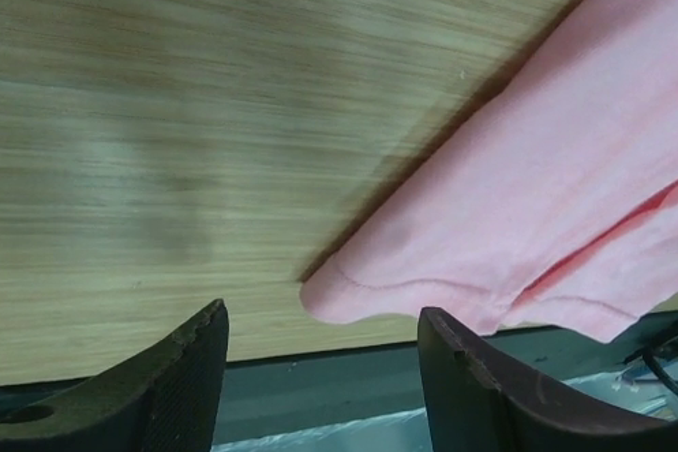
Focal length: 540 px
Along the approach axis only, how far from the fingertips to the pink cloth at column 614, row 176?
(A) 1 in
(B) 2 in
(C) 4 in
B
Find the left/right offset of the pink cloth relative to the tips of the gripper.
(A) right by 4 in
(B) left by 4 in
A
